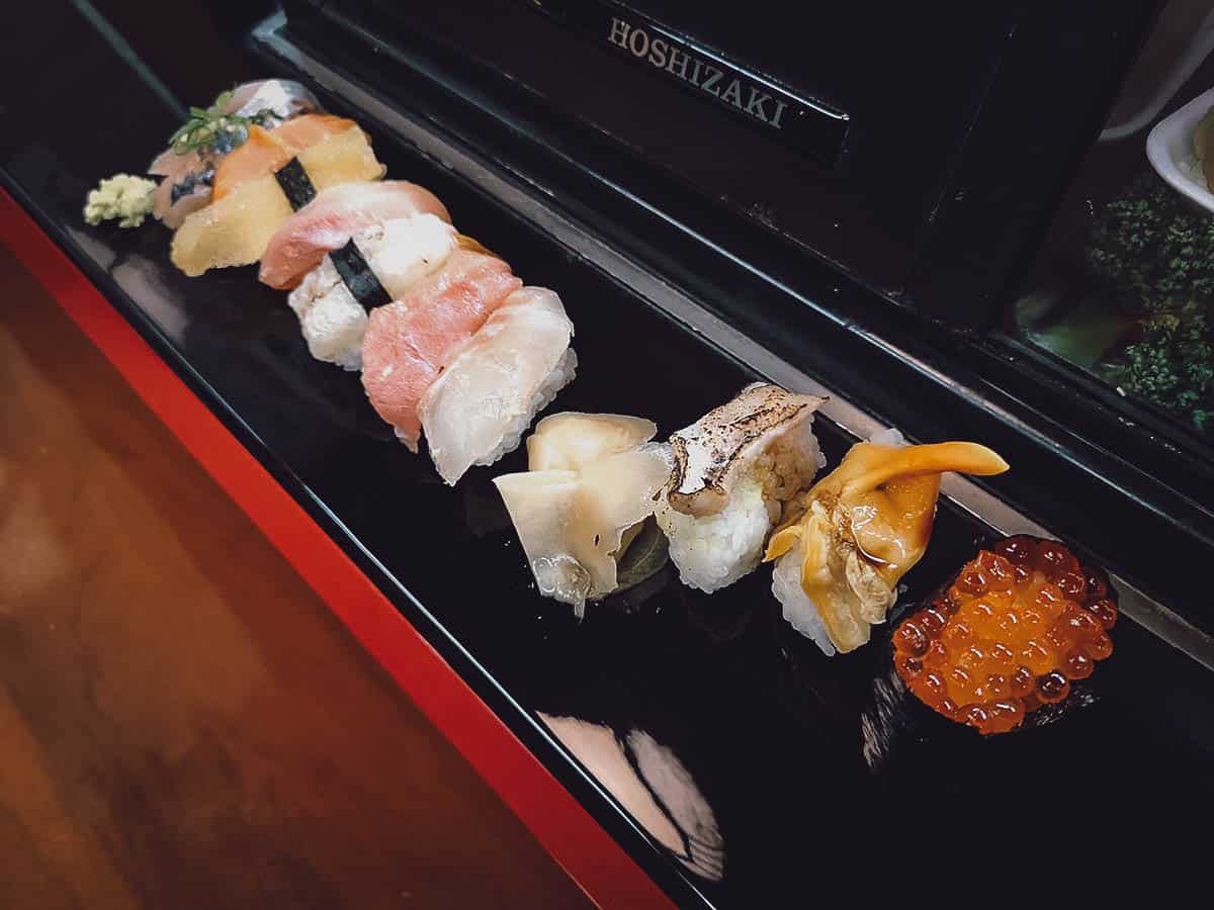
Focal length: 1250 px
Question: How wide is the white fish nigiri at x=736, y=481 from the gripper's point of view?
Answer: A grasp on the white fish nigiri at x=736, y=481 requires a jaw opening of about 1.3 inches.

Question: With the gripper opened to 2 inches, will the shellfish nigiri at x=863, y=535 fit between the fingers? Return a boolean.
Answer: true

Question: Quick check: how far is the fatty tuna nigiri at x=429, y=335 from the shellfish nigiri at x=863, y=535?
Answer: The segment joining the fatty tuna nigiri at x=429, y=335 and the shellfish nigiri at x=863, y=535 has a length of 5.8 inches.

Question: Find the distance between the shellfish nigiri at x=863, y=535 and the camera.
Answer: The shellfish nigiri at x=863, y=535 lies at roughly 12.1 inches from the camera.

